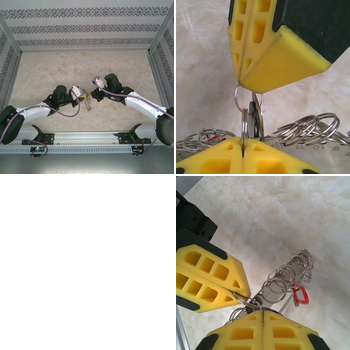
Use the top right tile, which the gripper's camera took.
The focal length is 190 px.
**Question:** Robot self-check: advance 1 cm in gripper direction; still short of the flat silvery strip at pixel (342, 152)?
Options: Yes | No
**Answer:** Yes

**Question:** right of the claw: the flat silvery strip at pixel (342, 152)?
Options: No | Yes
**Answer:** Yes

